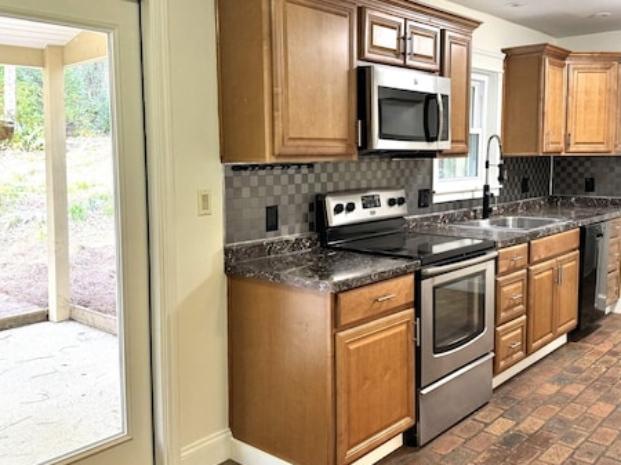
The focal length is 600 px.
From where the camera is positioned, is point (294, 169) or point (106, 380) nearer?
point (106, 380)

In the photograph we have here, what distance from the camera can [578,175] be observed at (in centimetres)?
543

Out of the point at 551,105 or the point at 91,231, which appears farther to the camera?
the point at 551,105

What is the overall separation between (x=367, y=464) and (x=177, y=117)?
171 centimetres

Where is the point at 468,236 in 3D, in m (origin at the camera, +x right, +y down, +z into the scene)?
(0.91, 0.02, 3.45)

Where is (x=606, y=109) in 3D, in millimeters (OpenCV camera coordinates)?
(2419, -1004, 4841)

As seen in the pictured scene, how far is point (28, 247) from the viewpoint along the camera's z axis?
86.2 inches

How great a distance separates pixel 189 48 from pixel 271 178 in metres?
0.71

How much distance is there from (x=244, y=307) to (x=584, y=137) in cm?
355

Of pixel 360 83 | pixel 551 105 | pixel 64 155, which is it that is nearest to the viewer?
pixel 64 155

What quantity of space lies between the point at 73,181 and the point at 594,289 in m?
3.86

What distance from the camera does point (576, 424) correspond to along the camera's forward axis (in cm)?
311

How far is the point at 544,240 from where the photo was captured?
12.6 ft

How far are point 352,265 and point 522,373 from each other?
71.6 inches

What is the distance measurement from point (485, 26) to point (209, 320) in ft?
10.1

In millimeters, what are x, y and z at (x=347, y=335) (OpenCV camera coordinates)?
(146, 410, 2407)

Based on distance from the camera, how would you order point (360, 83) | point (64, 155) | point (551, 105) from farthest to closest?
1. point (551, 105)
2. point (360, 83)
3. point (64, 155)

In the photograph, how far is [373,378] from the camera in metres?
2.56

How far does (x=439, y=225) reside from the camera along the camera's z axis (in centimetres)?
402

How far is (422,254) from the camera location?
9.20 feet

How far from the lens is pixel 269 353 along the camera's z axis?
2.58 meters

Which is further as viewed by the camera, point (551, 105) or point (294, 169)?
point (551, 105)

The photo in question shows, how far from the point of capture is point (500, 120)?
4.67 m
